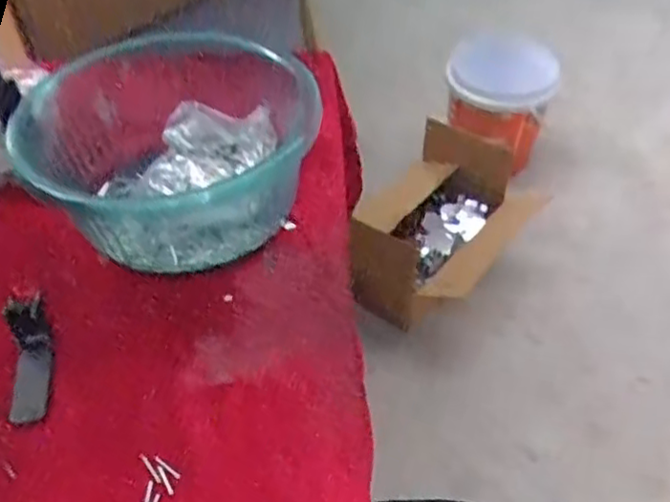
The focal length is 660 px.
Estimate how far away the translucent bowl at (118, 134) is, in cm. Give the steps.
Endpoints: (5, 128), (320, 128)
Actual size ~ 23.4 cm
Apparent size = 320 - 5 = 315 px
Distance = focal length * actual size / apparent size = 660 * 23.4 / 315 = 49.0 cm
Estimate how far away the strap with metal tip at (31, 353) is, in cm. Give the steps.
Endpoints: (27, 298), (33, 424)
Actual size ~ 7.9 cm
Apparent size = sqrt((33 - 27)**2 + (424 - 298)**2) = 126 px
Distance = focal length * actual size / apparent size = 660 * 7.9 / 126 = 41.4 cm
